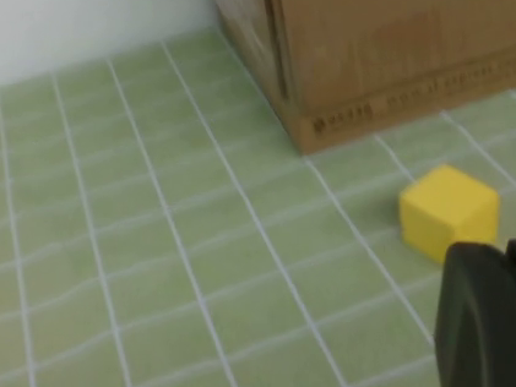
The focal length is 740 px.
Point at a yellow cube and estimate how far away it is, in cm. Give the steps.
Position in the image: (446, 208)
Opposite edges: (402, 230), (495, 192)
Span in pixels = sqrt((495 - 402)^2 + (230 - 192)^2) = 100 px
Actual span: about 5.4 cm
Distance = focal length * actual span / span in pixels = 740 * 5.4 / 100 = 40.0 cm
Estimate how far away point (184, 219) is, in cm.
47.1
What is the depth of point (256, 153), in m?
0.509
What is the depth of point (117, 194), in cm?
50.3
